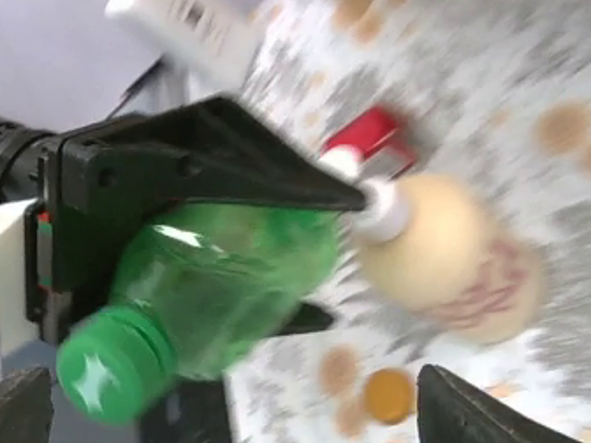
Sweeping your eyes left to right across the picture, which one do you see second, the translucent green plastic bottle @ [210, 280] or the green cap @ [116, 364]?
Answer: the translucent green plastic bottle
If a robot told to pick up whichever of the translucent green plastic bottle @ [210, 280] or the green cap @ [116, 364] is on the right grabbed the wrong one, which did it grab?
Answer: the green cap
A tally swapped the sizes of the two items. Which item, the green cap @ [116, 364] or the translucent green plastic bottle @ [210, 280], did it record as the small one?
Answer: the translucent green plastic bottle
